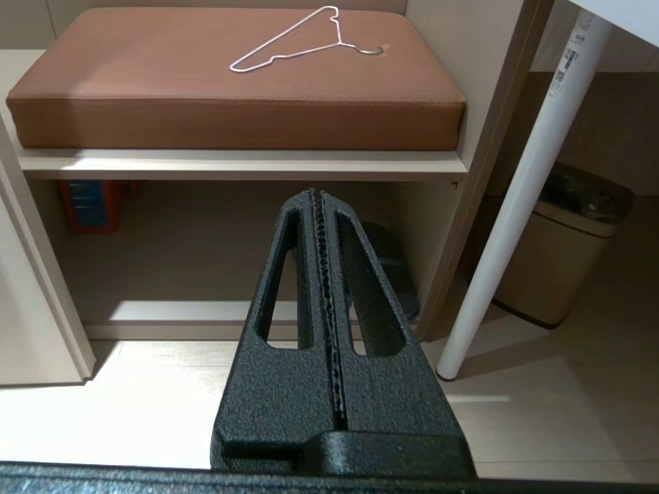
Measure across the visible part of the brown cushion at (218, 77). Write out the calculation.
True size: about 65.6 cm
Opposite edges: (23, 77), (450, 79)
Size in the image = sqrt((450 - 23)^2 + (79 - 77)^2) = 427 px
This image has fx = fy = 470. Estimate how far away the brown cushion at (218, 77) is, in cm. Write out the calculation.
Depth = focal length * true size / size in the image = 470 * 65.6 / 427 = 72.2 cm
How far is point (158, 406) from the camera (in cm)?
86.0
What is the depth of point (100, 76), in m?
0.71
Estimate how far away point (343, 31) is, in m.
0.87
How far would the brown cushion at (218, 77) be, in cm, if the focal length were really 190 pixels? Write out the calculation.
Depth = focal length * true size / size in the image = 190 * 65.6 / 427 = 29.2 cm
